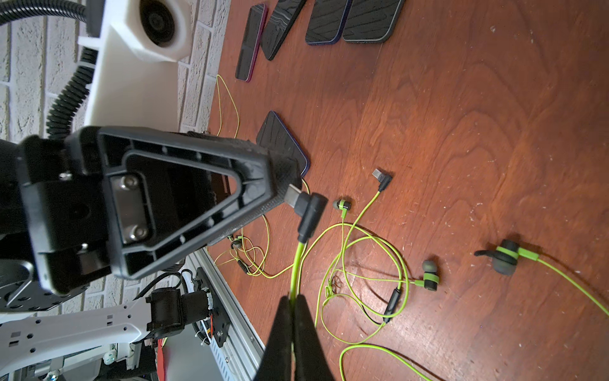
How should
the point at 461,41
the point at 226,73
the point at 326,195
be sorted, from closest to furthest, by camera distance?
the point at 461,41 < the point at 326,195 < the point at 226,73

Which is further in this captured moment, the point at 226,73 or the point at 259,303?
the point at 226,73

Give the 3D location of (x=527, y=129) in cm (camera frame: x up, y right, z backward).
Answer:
(4.1, 17.6, -16.1)

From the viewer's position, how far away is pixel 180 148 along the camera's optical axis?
9.5cm

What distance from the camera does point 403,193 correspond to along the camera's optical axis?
22.2 centimetres

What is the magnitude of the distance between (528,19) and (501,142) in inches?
3.47

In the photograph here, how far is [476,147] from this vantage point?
182 mm

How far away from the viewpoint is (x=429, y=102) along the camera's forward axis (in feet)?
0.689

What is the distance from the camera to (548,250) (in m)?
0.150

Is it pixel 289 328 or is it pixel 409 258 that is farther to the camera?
pixel 409 258

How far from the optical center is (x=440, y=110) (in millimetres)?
203

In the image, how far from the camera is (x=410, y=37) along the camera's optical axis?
0.227 metres

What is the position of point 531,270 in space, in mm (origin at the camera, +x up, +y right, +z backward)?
(-56, 173, -155)

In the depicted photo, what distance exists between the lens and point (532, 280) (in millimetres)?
154

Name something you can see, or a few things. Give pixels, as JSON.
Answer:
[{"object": "cord", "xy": [298, 263]}, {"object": "plug", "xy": [310, 211]}]

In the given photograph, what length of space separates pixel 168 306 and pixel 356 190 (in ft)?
1.585

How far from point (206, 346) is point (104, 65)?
2.033 ft

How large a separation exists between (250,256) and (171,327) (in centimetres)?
25.2
